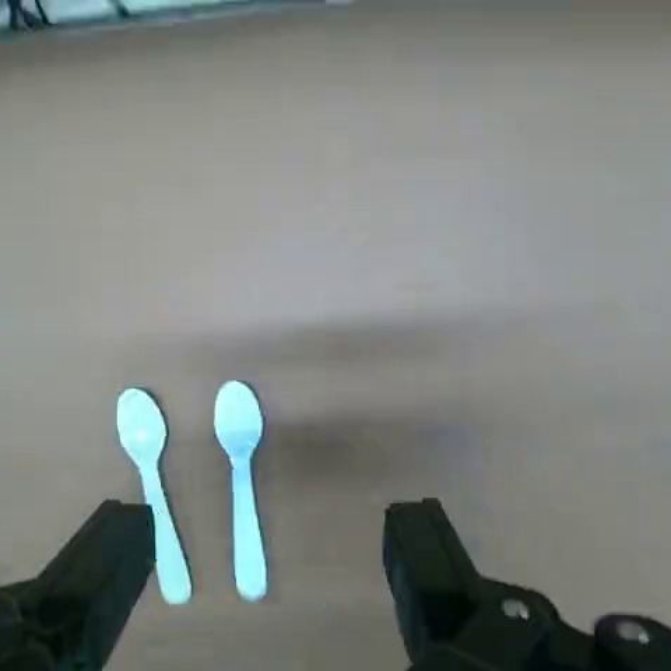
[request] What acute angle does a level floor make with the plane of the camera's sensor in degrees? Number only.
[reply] 3
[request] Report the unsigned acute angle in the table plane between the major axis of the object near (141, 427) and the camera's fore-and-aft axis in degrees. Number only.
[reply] 6
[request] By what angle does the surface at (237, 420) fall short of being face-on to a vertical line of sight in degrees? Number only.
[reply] 2
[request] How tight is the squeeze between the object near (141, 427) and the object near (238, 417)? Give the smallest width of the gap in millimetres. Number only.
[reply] 32
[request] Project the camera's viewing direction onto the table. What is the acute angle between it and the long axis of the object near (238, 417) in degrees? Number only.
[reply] 1
